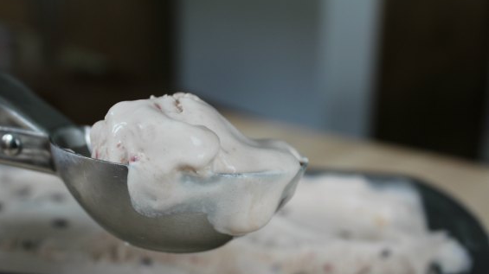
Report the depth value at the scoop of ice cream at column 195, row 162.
approximately 10.9 inches
